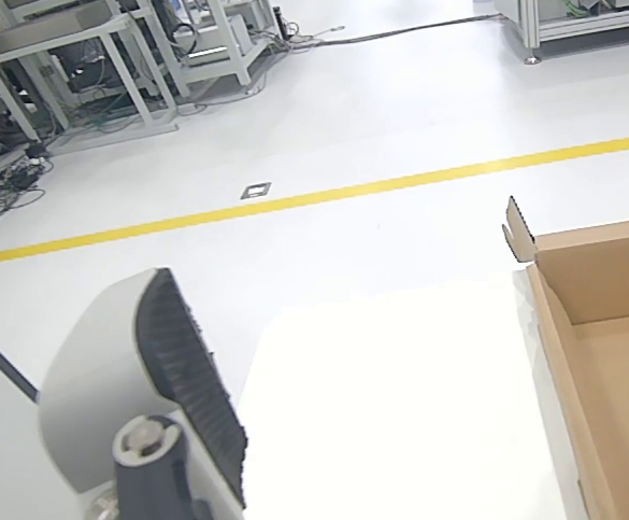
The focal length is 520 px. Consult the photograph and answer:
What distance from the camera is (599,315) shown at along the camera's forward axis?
0.366m

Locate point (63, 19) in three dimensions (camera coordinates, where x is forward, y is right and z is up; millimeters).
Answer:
(3323, -1409, 1360)

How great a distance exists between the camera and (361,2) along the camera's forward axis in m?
4.754

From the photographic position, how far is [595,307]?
0.365 metres

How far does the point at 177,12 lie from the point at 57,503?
3993 mm

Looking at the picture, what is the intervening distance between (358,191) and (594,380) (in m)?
1.865

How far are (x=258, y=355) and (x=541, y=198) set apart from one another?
153.8cm

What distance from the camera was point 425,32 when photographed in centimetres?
364.5

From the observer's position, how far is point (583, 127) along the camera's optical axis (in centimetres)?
202.9

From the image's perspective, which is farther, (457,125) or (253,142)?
(253,142)

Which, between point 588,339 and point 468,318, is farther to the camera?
point 468,318

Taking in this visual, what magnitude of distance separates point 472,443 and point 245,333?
1.353 meters

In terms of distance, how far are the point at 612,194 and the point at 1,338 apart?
219.2cm

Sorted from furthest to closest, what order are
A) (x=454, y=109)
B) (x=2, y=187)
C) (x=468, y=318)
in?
(x=2, y=187) → (x=454, y=109) → (x=468, y=318)

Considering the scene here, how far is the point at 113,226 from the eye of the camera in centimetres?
252.7

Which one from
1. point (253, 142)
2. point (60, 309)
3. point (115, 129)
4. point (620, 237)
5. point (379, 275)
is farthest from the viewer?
point (115, 129)

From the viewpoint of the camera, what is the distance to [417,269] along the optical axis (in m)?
1.636

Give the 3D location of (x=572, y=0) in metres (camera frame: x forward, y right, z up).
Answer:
(2.677, 1.400, 1.453)

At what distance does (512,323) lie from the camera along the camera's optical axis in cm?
40.0

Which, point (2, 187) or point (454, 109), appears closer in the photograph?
point (454, 109)

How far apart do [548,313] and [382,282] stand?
1.329 metres

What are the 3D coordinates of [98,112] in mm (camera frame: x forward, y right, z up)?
(4025, -1481, 1019)

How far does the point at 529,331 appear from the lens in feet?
1.271
